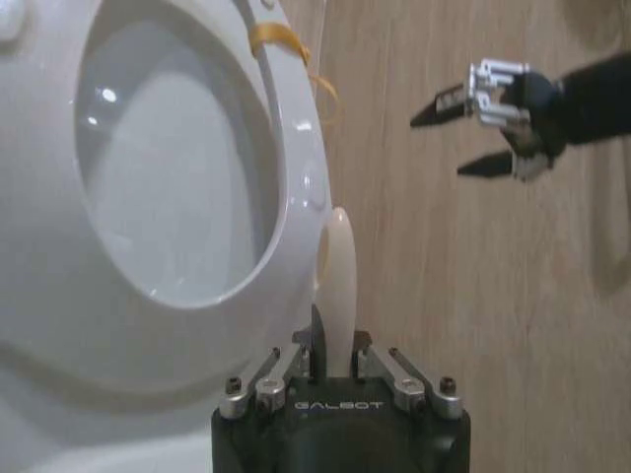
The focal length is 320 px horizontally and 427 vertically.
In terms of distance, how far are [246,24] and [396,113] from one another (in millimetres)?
463

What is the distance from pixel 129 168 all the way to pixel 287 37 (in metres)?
0.231

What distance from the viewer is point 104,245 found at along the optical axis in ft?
0.789

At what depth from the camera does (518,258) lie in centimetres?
55.0

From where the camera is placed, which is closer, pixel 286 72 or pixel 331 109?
pixel 286 72

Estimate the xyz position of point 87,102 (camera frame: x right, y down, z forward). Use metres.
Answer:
(-0.232, -0.105, 0.320)

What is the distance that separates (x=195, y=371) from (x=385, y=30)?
0.798 metres

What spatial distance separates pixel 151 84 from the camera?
1.234 feet

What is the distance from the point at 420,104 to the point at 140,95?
0.583 metres

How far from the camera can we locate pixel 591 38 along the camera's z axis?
536 mm

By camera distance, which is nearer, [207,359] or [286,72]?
[207,359]

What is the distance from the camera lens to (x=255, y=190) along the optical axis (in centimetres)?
46.0

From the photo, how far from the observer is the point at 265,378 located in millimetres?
130

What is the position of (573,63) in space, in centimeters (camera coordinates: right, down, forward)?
(43.7, -23.0, 54.6)

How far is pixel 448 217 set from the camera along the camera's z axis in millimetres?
643

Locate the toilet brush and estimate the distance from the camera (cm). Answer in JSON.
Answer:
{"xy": [335, 285], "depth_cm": 16.4}

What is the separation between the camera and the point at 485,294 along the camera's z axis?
573 millimetres

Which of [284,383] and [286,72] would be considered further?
[286,72]
